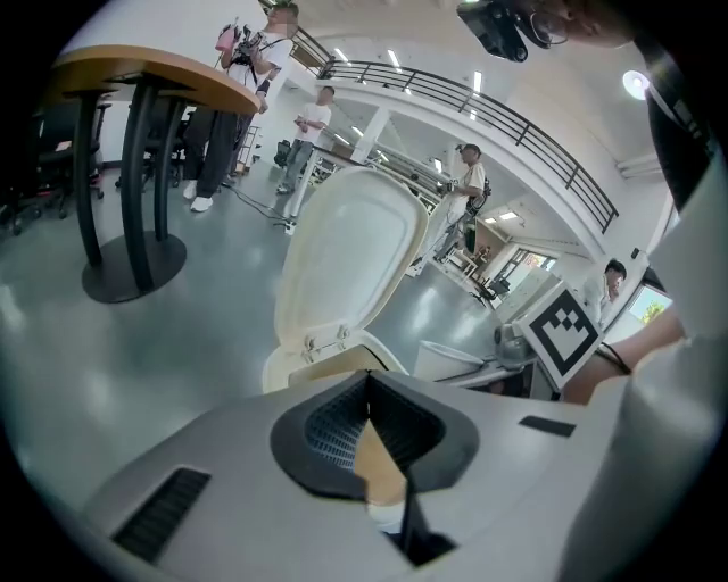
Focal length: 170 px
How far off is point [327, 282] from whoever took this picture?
Approximately 18.7cm
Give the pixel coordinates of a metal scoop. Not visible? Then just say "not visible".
not visible
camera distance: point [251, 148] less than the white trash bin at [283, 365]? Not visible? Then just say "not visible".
No
